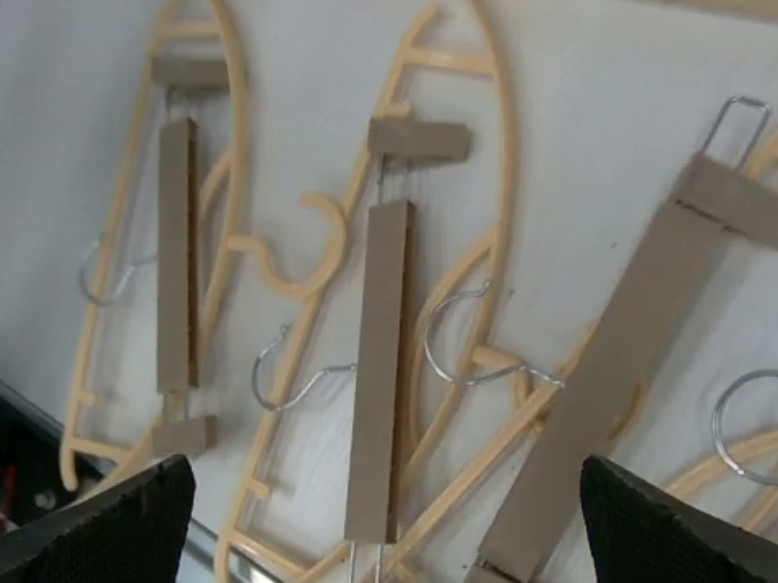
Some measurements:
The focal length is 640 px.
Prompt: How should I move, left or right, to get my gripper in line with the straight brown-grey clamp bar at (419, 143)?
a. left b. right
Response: b

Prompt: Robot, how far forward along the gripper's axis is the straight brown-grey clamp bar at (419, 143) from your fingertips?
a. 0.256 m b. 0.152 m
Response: a

